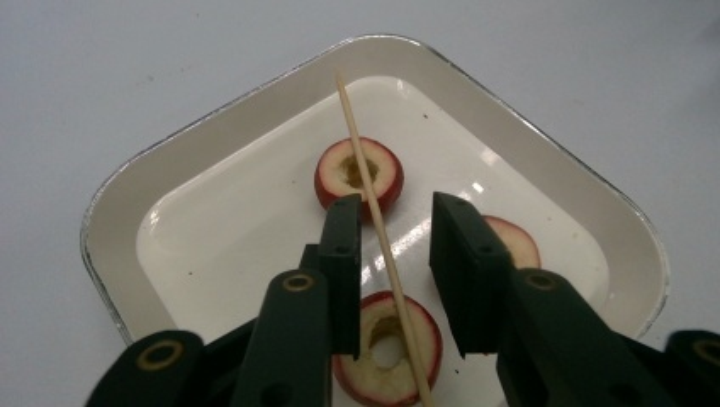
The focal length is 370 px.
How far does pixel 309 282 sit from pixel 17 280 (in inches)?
4.93

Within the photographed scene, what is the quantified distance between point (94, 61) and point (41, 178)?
0.07 m

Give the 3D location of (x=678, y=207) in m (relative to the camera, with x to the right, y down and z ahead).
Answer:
(0.128, 0.002, 0.147)

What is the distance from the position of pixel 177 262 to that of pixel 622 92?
0.689 feet

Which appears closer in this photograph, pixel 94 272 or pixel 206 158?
pixel 94 272

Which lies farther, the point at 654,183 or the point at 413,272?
the point at 654,183

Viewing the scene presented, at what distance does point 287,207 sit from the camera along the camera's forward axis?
14.0cm

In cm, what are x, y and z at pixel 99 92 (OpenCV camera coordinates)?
(-11.9, -5.1, 16.7)

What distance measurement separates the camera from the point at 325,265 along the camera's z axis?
71 millimetres

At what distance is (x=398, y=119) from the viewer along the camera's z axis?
161mm

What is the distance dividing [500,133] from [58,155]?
0.18 meters

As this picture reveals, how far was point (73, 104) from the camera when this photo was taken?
16.3 centimetres

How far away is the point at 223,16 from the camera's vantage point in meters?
0.19

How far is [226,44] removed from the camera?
0.18m

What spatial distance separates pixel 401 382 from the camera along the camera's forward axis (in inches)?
3.81

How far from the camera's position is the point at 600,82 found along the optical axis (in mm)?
179

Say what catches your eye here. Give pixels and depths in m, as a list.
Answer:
- white tray (119, 211): 0.127 m
- thin wooden skewer (374, 204): 0.117 m

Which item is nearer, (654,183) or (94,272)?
(94,272)
